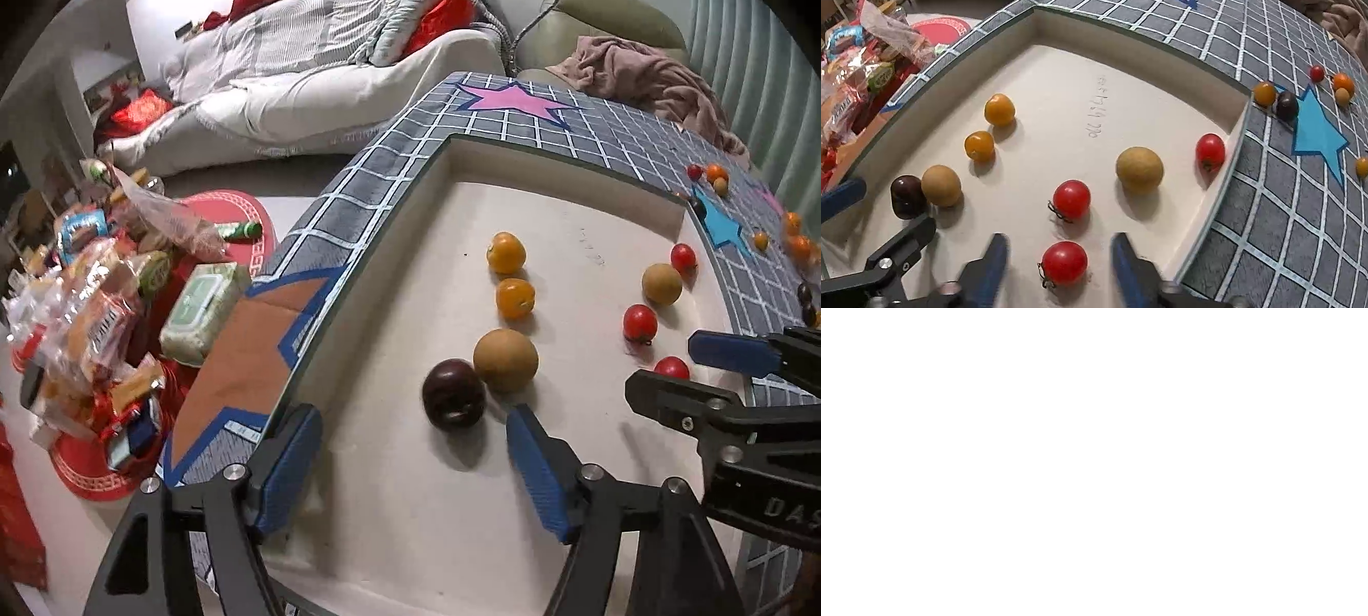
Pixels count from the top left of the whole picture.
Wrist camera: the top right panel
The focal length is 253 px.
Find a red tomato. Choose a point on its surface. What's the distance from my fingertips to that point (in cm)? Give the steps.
Where the fingertips would meet: pixel (1060, 246), depth ~ 12.9 cm
Red tomato: pixel (1064, 263), depth ~ 11.5 cm
Ahead = object depth - fingertip depth = 11.5 - 12.9 = -1.4 cm
Right of the fingertips ~ 0.2 cm
Down from the fingertips ~ 0.4 cm
Distance = sqrt(ahead**2 + right**2 + down**2) = sqrt((-1.4)**2 + 0.2**2 + 0.4**2) = 1.5 cm
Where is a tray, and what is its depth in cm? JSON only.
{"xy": [1167, 72], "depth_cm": 17.1}
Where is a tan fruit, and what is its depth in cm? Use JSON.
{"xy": [1140, 164], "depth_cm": 12.9}
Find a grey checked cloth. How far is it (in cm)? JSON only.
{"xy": [1269, 207], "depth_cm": 12.9}
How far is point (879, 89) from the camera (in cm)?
44.2
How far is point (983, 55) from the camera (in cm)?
19.8
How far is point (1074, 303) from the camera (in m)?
0.123
